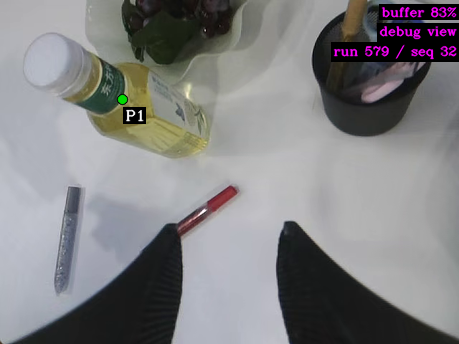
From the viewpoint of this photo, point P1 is 275 mm away.
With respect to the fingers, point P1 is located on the left.
